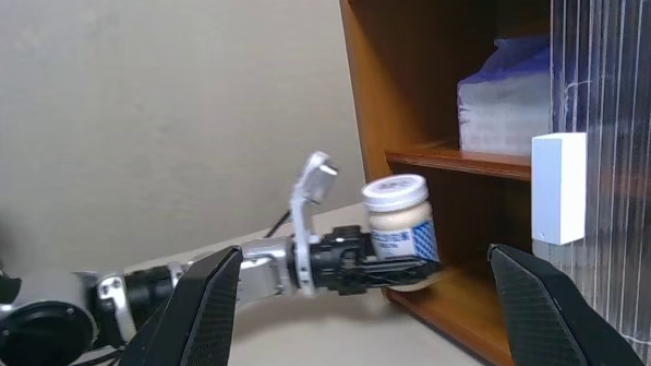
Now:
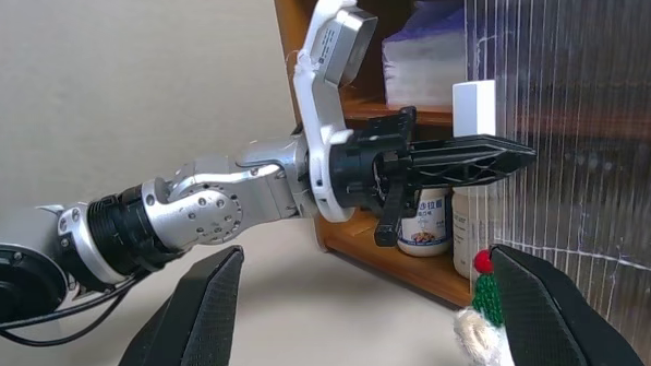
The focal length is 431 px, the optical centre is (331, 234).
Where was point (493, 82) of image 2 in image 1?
[584, 135]
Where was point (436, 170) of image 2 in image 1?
moved
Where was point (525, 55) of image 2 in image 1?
[627, 104]
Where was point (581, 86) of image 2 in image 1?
out of view
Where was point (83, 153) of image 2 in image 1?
[173, 183]
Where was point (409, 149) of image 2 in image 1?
moved
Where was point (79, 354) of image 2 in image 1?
out of view
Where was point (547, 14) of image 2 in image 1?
out of view
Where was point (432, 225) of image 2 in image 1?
hidden
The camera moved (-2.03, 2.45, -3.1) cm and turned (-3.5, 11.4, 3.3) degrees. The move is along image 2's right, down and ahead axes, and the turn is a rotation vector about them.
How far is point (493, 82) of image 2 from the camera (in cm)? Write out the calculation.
Same point in image 1: (584, 135)
Lens distortion: small
Without the rotation = (584, 135) rotated by (3.5, -11.4, -3.3) degrees = (476, 106)
Shift in y = 106 - 82 = 24 px
Pixels from centre = 106 - 234 = -128 px
Depth = (focal length * move down - pixels from centre * move ahead) / shift = (431 * 2.45 - (-128) * (-3.1)) / 24 = (1055.95 - 396.8) / 24 = 659.15 / 24 = 27.5 cm
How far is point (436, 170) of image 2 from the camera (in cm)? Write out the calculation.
Same point in image 1: it moved, so can't triangulate
Depth ~ 25.1 cm
